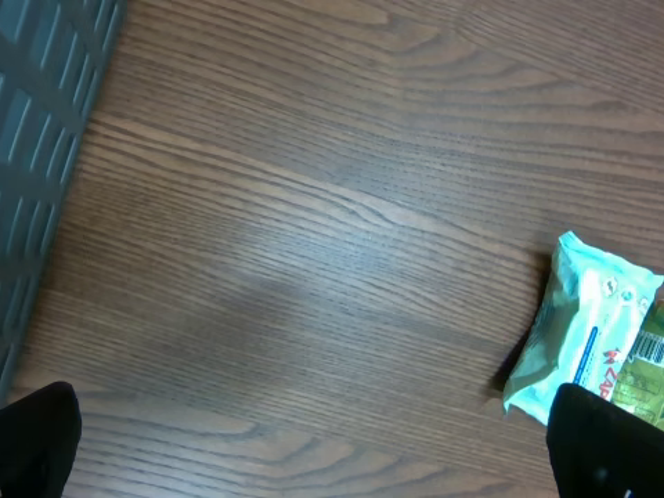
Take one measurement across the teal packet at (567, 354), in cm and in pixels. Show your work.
True size: about 11.8 cm
Endpoints: (538, 419), (613, 255)
Size in pixels = sqrt((613 - 538)^2 + (419 - 255)^2) = 180 px
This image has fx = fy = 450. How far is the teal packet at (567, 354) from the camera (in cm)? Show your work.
Depth = focal length * true size / size in pixels = 450 * 11.8 / 180 = 29.5 cm
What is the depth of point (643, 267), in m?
0.326
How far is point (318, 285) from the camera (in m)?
0.294
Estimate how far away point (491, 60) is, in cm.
31.2
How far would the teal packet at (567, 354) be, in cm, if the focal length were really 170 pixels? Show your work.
Depth = focal length * true size / size in pixels = 170 * 11.8 / 180 = 11.1 cm
